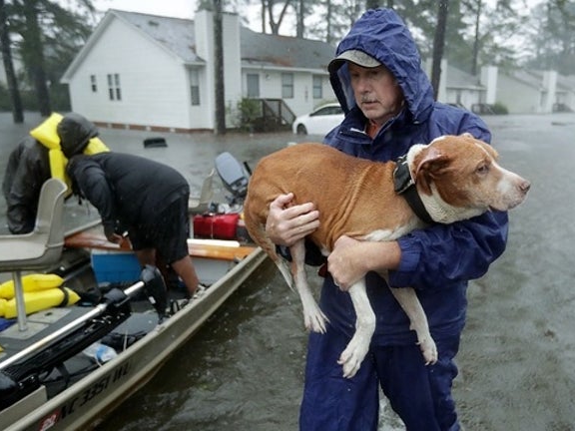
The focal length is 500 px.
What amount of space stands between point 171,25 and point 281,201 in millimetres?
30296

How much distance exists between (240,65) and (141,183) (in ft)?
76.9

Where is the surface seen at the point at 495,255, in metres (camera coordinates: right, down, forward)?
(0.89, 0.17, 2.09)

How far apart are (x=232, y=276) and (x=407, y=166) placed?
4.30 m

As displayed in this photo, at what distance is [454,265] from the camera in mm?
2023

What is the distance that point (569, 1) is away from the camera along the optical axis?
22.2 meters

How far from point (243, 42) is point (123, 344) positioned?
28.6m

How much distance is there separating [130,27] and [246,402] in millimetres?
27649

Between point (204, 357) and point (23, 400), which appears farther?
point (204, 357)

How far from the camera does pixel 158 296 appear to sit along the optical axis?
492 cm

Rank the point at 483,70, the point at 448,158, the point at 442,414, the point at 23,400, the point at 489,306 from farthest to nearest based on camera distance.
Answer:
the point at 483,70, the point at 489,306, the point at 23,400, the point at 442,414, the point at 448,158

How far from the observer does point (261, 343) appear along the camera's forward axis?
586cm

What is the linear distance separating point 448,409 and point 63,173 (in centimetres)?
472

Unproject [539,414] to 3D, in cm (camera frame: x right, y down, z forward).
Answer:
(233, 184, 447)

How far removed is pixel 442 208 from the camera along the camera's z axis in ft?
6.78

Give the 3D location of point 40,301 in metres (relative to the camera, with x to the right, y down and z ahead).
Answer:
(-2.45, 0.86, 5.05)

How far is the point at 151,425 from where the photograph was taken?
4558mm

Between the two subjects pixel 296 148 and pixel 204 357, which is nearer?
pixel 296 148

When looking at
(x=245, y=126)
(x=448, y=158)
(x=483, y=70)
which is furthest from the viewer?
(x=483, y=70)

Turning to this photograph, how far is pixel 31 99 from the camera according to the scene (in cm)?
4609

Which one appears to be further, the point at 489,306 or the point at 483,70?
the point at 483,70

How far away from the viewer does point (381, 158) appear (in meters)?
2.43

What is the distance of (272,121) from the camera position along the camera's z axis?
92.7 feet
